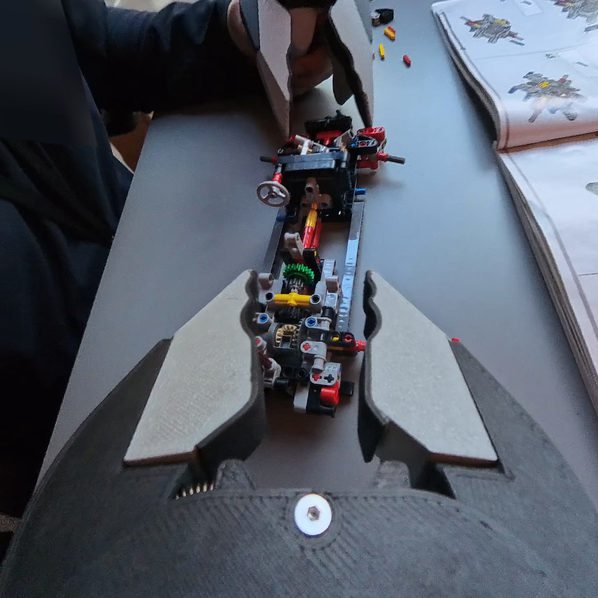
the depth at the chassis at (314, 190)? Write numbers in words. Two hundred twenty-nine millimetres
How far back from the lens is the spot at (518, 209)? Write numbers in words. Two hundred seventeen millimetres
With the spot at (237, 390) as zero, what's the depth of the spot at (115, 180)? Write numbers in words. Two hundred seventy millimetres
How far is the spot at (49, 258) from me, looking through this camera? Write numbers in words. Two hundred eighty-two millimetres
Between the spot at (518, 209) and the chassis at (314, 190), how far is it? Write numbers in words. One hundred forty-eight millimetres
